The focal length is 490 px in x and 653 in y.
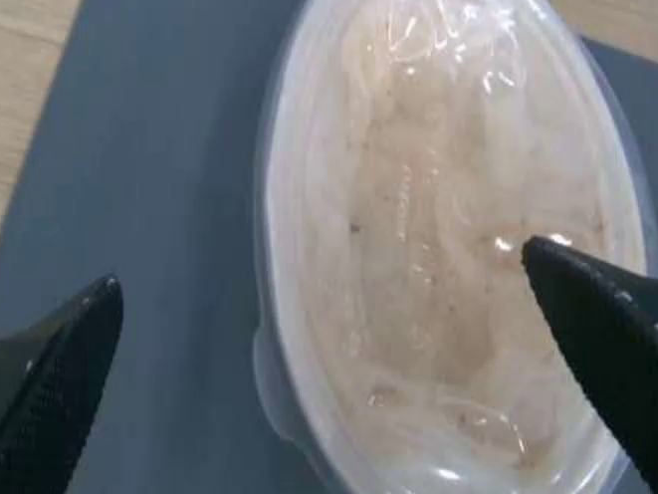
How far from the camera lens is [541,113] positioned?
0.777 feet

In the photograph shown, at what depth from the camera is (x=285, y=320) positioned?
0.532 ft

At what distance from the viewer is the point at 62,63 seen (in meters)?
0.243

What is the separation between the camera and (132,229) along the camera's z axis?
0.733 ft

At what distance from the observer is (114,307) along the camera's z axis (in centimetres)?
11.1

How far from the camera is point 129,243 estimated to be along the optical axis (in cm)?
22.1

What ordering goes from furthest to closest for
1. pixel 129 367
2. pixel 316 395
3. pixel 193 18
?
pixel 193 18 → pixel 129 367 → pixel 316 395

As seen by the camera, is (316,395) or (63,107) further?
(63,107)

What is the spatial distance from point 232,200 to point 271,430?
88 millimetres

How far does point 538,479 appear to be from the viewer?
180mm

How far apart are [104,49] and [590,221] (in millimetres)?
248

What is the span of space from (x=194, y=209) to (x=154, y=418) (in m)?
0.078

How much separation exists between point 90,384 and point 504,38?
21.9 cm

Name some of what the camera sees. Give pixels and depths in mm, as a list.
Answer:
- mat (161,193): 234 mm

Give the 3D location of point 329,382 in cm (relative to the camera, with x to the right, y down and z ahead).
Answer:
(0.0, 3.4, 16.6)

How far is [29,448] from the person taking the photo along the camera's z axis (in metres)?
0.077

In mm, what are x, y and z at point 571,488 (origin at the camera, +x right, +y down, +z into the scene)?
(81, 61, 174)
